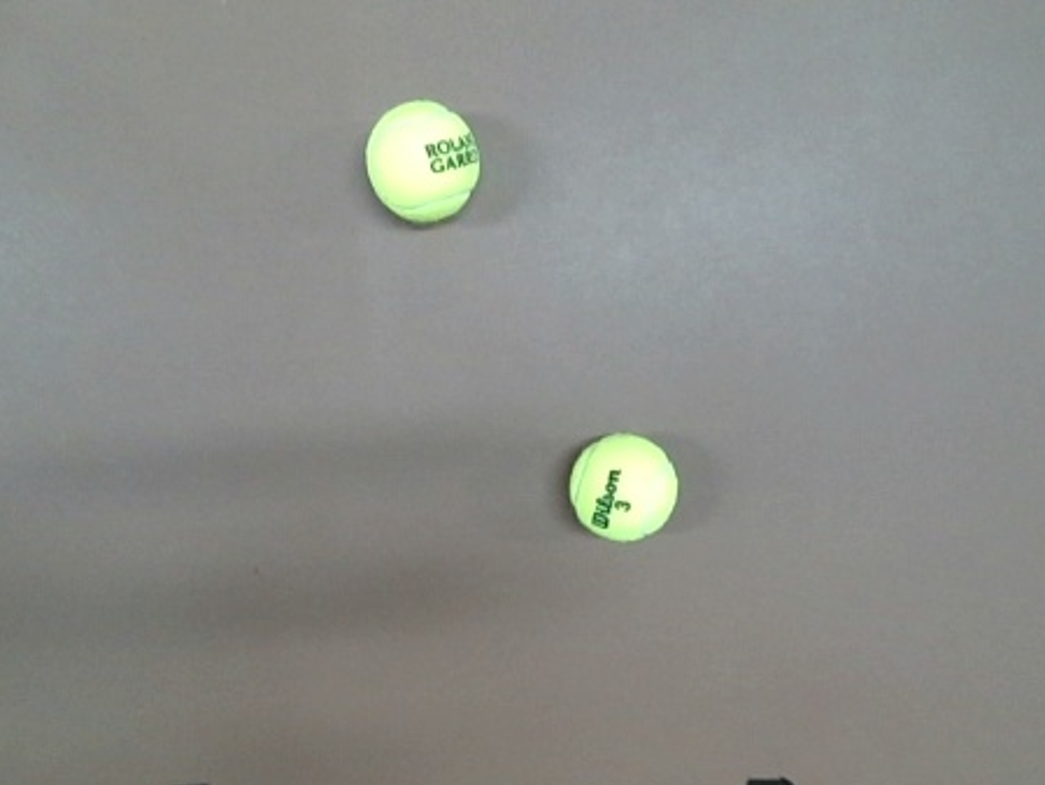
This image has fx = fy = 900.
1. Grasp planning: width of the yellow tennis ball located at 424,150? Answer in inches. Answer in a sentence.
For the yellow tennis ball located at 424,150, the width is 2.7 inches.
